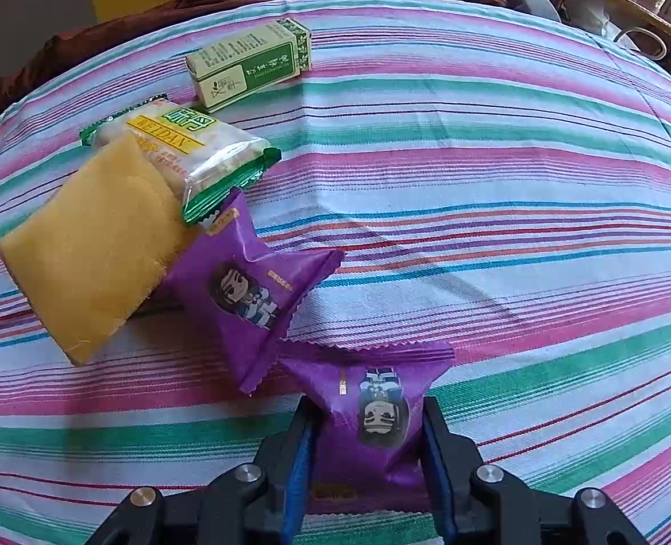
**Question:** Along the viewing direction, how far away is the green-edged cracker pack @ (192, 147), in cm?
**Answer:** About 14.1 cm

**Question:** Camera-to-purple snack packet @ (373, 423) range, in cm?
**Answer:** About 8.8 cm

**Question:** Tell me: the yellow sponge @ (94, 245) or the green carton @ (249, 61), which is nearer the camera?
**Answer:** The yellow sponge

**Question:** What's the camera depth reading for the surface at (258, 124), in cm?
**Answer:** About 18.2 cm

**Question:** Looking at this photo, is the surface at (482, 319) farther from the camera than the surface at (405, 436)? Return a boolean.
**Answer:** True

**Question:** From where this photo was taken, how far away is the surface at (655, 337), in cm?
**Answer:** About 12.3 cm

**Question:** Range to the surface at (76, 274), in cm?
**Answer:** About 9.6 cm

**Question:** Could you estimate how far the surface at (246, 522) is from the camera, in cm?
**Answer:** About 5.8 cm

